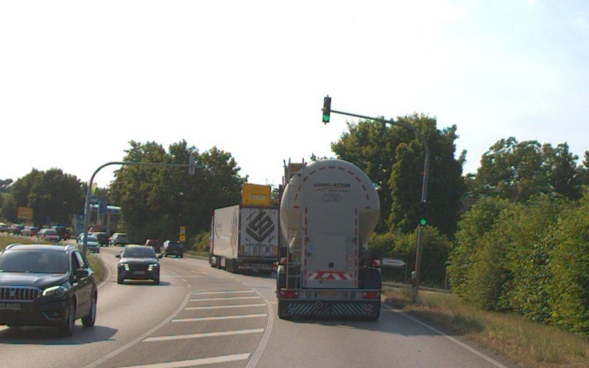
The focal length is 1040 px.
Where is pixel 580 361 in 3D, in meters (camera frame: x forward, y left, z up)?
(14.68, -4.16, -2.45)

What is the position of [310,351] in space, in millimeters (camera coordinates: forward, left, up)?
(16864, -261, -2608)

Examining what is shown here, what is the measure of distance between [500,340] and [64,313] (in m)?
8.00

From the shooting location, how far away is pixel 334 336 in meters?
19.8

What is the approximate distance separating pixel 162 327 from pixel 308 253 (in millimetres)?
4492

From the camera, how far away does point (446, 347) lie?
1783 centimetres

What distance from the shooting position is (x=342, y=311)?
24.5 metres

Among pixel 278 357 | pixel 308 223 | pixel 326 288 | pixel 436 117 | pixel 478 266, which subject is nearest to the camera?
pixel 278 357

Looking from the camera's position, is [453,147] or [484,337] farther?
[453,147]

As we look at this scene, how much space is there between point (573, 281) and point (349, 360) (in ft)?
25.4

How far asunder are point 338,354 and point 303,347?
1349mm

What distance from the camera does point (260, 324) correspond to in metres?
23.1

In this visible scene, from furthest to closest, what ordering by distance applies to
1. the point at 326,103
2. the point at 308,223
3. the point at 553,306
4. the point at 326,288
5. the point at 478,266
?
the point at 326,103 → the point at 478,266 → the point at 326,288 → the point at 308,223 → the point at 553,306

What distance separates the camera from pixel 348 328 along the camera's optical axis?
72.8ft

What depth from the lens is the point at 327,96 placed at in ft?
121

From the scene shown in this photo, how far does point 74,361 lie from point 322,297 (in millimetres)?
10469

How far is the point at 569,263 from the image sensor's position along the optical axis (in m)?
21.6

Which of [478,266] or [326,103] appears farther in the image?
[326,103]

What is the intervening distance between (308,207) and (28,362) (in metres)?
11.4

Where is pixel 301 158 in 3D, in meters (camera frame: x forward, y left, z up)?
(25.02, -0.18, 0.58)

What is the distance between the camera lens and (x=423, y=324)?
24.0 metres

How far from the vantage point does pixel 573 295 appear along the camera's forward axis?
21.5m
